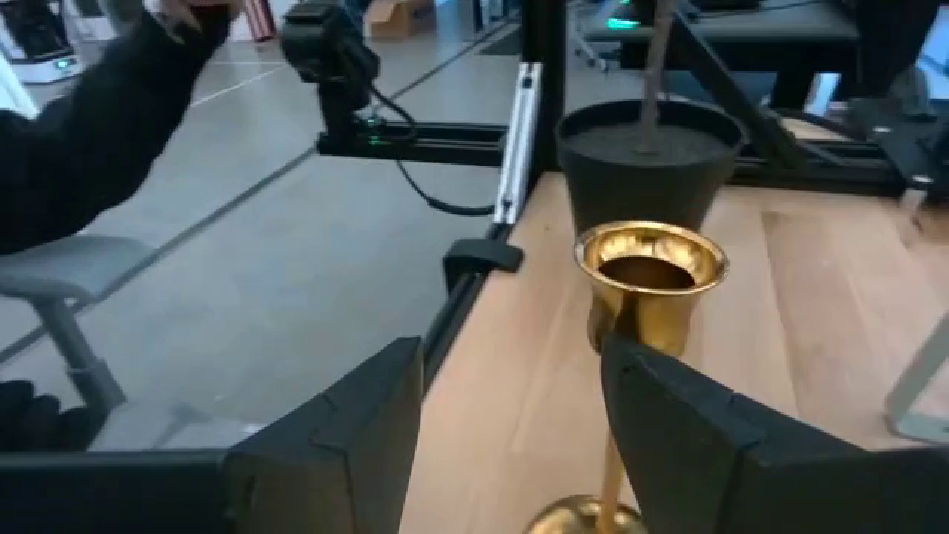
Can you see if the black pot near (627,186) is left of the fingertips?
No.

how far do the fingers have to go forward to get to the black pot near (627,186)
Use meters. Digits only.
0.191

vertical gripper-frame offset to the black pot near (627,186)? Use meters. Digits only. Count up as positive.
0.002

